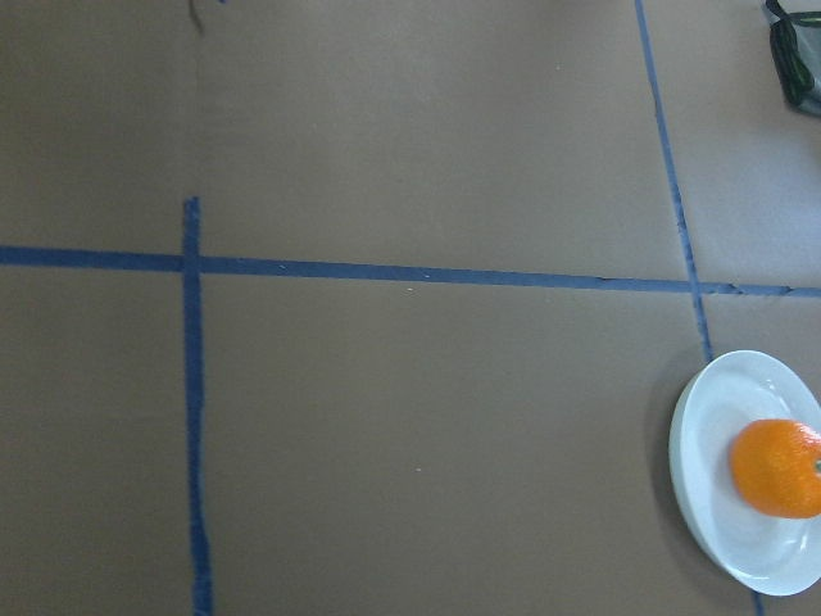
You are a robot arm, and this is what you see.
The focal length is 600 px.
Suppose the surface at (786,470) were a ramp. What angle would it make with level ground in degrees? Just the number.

42

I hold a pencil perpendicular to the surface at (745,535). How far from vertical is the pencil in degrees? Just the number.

4

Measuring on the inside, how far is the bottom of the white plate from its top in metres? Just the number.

0.014

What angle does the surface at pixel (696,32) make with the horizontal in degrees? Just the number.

0

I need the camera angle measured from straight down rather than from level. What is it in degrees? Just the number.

28

